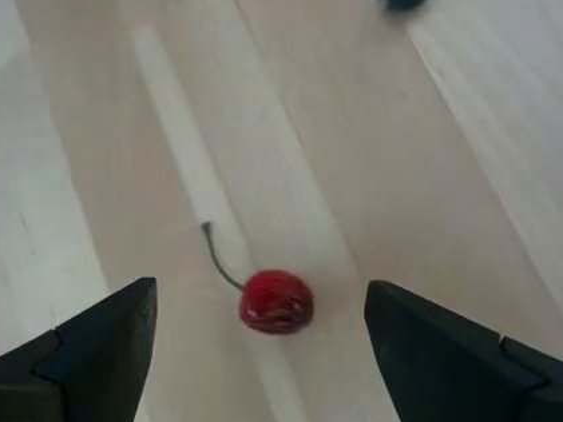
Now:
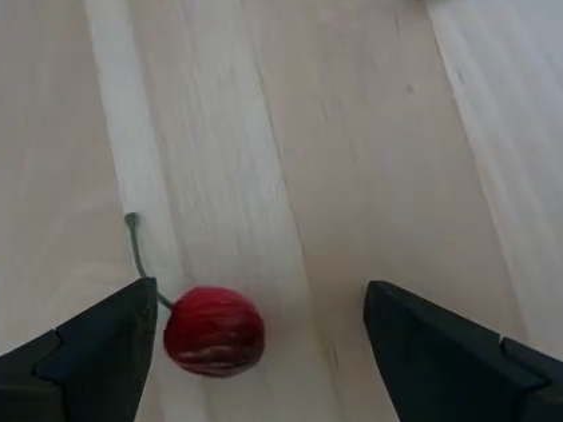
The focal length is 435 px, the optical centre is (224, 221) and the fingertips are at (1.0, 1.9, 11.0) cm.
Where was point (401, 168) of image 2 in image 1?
[408, 157]
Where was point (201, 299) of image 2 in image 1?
[263, 279]
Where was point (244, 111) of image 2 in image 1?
[277, 136]
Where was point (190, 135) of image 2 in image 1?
[239, 159]
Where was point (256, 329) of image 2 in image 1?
[307, 297]
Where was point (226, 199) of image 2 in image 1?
[275, 202]
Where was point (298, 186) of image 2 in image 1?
[330, 186]
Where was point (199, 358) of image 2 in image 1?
[267, 321]
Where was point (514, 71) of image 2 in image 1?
[485, 62]
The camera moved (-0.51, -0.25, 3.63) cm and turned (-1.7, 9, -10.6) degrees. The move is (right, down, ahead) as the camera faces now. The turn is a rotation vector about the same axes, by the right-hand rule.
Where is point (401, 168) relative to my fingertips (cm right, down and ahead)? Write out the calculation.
Same point in image 1: (408, 157)
Lens distortion: small
Without the rotation = (408, 157) rotated by (1.7, -9, 10.6) degrees = (342, 175)
Disparity in x = 342 − 401 = -59 px
Pixels from centre = 342 − 224 = 118 px
Depth = (focal length × move right − pixels from centre × move ahead) ÷ disparity = (435 × (-0.51) − 118 × 3.63) ÷ (-59) = (-221.85 − 428.34) ÷ (-59) = -650.19 ÷ (-59) = 11.0 cm
Right of the camera = (x − centre x) × depth ÷ focal length = (401 − 224) × 11.0 ÷ 435 = 4.5 cm
Down from the camera = (y − centre y) × depth ÷ focal length = (168 − 221) × 11.0 ÷ 435 = -1.3 cm
Offset = (right, down, depth) − fingertips = (4.5, -1.3, 11.0) − (1.0, 1.9, 11.0) = (3.5, -3.2, 0.0) cm
If I closed now, would that point be between the fingertips? no
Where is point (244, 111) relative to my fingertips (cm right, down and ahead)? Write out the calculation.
Same point in image 1: (277, 136)
Lens distortion: small
Without the rotation = (277, 136) rotated by (1.7, -9, 10.6) degrees = (225, 128)
Disparity in x = 225 − 244 = -19 px
Pixels from centre = 225 − 224 = 1 px
Depth = (focal length × move right − pixels from centre × move ahead) ÷ disparity = (435 × (-0.51) − 1 × 3.63) ÷ (-19) = (-221.85 − 3.63) ÷ (-19) = -225.48 ÷ (-19) = 11.9 cm
Right of the camera = (x − centre x) × depth ÷ focal length = (244 − 224) × 11.9 ÷ 435 = 0.5 cm
Down from the camera = (y − centre y) × depth ÷ focal length = (111 − 221) × 11.9 ÷ 435 = -3.0 cm
Offset = (right, down, depth) − fingertips = (0.5, -3.0, 11.9) − (1.0, 1.9, 11.0) = (-0.5, -4.9, 0.9) cm
If I closed now, would that point be between the fingertips? no
